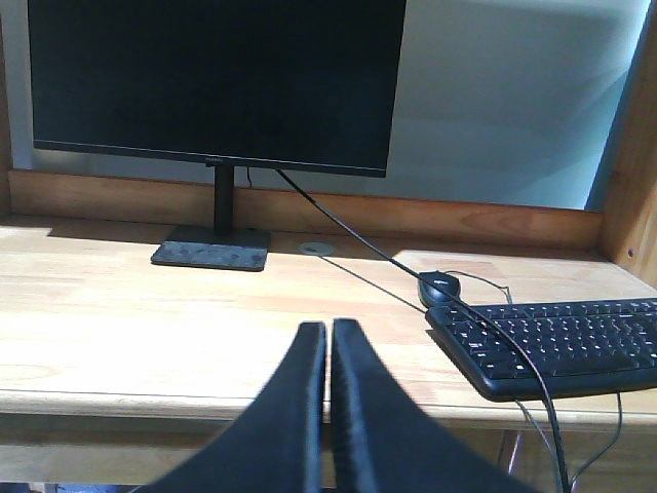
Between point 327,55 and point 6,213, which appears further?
point 6,213

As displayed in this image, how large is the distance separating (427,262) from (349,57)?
0.369 metres

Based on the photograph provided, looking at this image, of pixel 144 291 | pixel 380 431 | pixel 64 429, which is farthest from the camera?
pixel 144 291

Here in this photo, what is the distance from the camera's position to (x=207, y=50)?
736 millimetres

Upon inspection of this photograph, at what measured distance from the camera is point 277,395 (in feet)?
0.281

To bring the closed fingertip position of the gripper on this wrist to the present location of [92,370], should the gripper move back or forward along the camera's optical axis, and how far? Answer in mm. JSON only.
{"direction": "forward", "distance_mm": 392}

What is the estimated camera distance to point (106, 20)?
2.328ft

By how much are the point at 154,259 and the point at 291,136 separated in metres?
0.288

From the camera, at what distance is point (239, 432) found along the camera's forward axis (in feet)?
0.247

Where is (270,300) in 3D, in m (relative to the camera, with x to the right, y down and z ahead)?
(-0.081, 0.097, 0.691)

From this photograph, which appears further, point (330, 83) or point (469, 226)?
point (469, 226)

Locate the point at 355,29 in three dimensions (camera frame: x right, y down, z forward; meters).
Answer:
(0.037, -0.292, 0.747)

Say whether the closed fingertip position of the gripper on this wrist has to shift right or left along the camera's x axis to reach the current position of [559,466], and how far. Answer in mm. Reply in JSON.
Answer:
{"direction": "right", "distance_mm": 217}

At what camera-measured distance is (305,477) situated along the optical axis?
0.060m

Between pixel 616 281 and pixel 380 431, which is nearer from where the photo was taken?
pixel 380 431

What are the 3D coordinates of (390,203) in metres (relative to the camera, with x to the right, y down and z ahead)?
(0.116, -0.048, 0.969)

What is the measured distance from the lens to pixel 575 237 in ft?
3.419

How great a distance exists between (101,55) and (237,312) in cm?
41.2

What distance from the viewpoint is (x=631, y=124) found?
98.3 centimetres

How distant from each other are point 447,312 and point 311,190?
1.475 feet

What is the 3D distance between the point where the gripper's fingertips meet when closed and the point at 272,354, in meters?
0.478

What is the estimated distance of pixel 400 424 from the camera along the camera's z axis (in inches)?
2.95

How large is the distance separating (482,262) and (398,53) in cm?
39.6

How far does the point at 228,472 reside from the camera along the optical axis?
60 millimetres

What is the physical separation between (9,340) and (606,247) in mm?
1019

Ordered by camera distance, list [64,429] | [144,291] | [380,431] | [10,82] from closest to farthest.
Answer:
[380,431], [64,429], [144,291], [10,82]

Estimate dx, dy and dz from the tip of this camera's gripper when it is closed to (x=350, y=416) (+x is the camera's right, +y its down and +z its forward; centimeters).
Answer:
(0.3, -0.1, -4.1)
